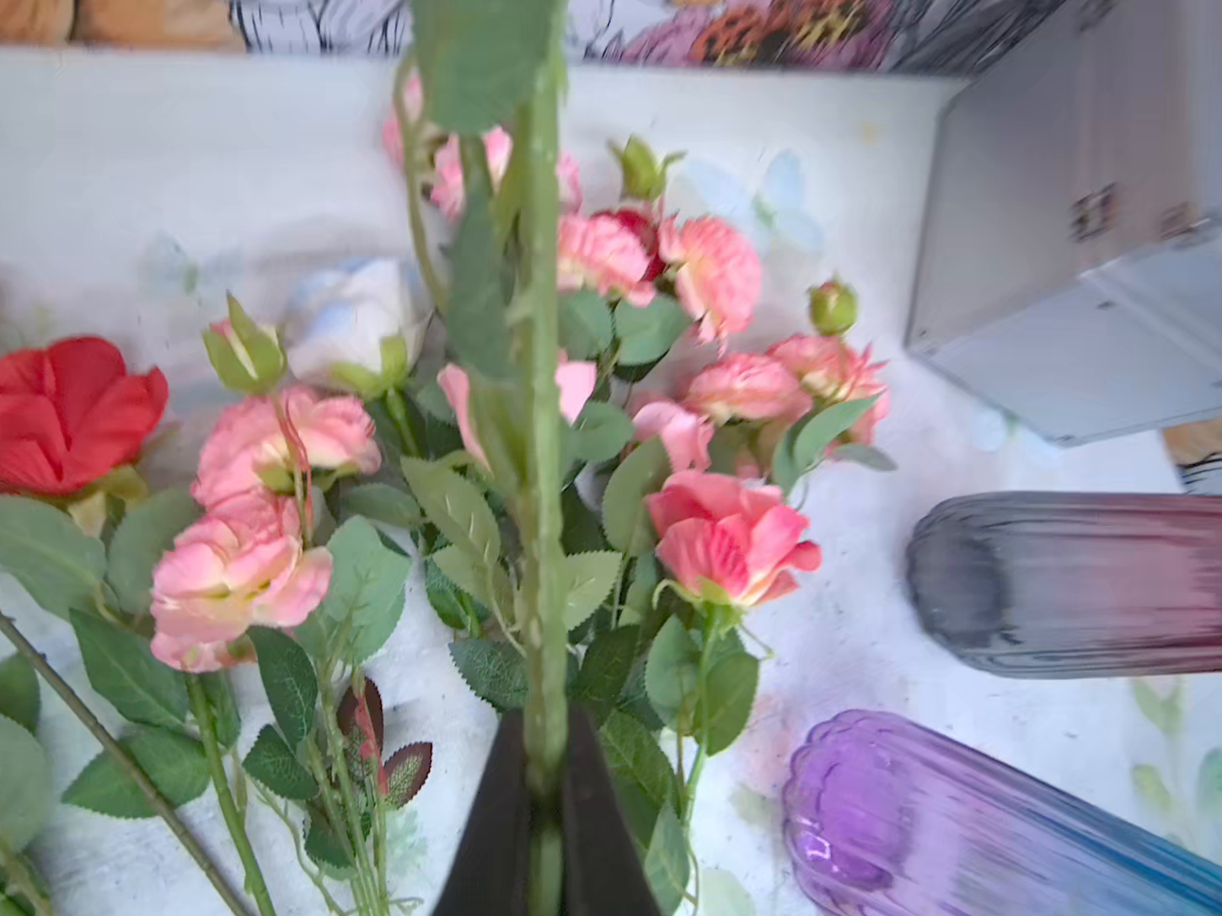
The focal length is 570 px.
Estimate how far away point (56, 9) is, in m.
0.30
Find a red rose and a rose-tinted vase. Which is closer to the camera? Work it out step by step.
Red rose: pixel (54, 418), depth ≈ 21.3 cm
Rose-tinted vase: pixel (1053, 582), depth ≈ 29.9 cm
Comparison: 21.3 < 29.9
Closer: red rose
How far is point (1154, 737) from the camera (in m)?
0.40
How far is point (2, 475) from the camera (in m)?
0.21
